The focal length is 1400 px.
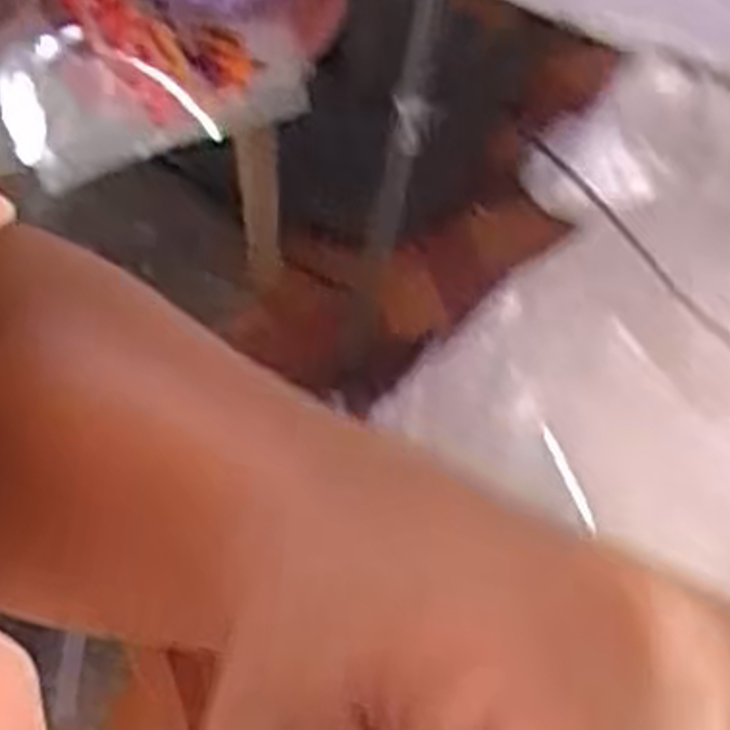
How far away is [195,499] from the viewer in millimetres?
285

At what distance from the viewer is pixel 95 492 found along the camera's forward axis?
317mm

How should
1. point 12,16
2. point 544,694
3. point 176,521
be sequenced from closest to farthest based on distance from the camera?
point 544,694
point 176,521
point 12,16

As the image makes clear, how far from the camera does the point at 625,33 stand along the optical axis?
0.991 meters

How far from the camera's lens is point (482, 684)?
17.2 centimetres

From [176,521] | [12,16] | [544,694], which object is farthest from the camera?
[12,16]

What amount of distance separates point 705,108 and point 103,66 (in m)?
0.721

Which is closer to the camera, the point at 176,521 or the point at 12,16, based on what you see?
the point at 176,521

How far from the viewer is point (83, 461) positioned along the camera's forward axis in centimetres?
32.3

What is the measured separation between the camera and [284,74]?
129.8 cm

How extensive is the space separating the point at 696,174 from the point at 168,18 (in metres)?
0.708

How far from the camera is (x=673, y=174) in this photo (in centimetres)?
169.2

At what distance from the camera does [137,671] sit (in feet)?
4.882

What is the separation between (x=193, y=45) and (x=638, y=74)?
0.608 m

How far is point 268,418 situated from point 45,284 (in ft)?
0.366

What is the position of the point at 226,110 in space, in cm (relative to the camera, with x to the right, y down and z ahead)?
(-13.0, -23.8, 130.0)

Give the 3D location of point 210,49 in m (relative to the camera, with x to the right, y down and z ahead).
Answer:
(-0.141, -0.290, 1.270)

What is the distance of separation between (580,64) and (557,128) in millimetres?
116

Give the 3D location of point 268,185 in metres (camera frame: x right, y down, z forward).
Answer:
(-0.093, -0.173, 1.350)

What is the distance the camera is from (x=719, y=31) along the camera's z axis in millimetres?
971

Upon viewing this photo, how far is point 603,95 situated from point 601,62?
56 millimetres
